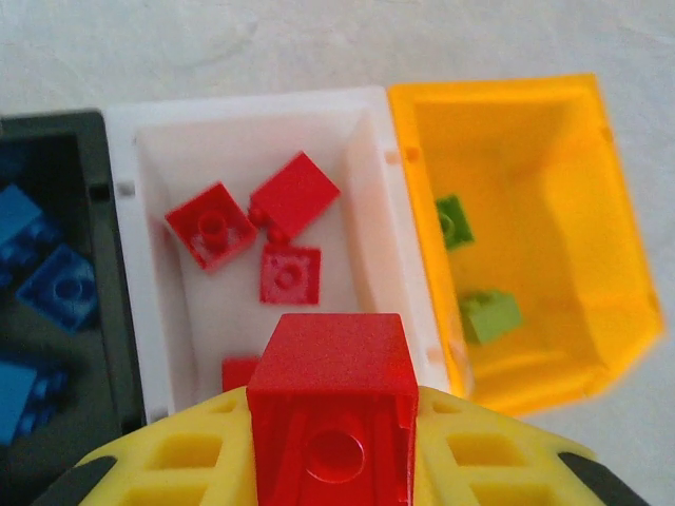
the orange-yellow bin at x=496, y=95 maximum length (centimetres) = 18.2
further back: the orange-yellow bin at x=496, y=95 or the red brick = orange-yellow bin
